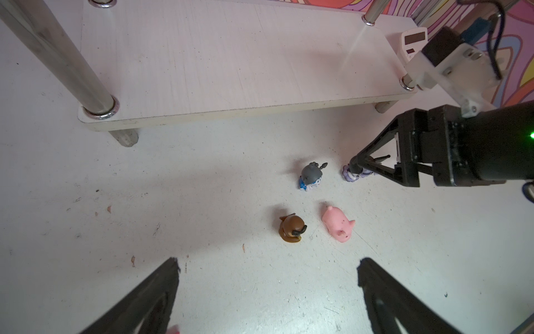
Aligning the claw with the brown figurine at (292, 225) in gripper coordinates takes 3 cm to the right and 7 cm down.
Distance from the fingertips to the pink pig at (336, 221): 19 cm.
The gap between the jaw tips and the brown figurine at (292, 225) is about 13 cm.
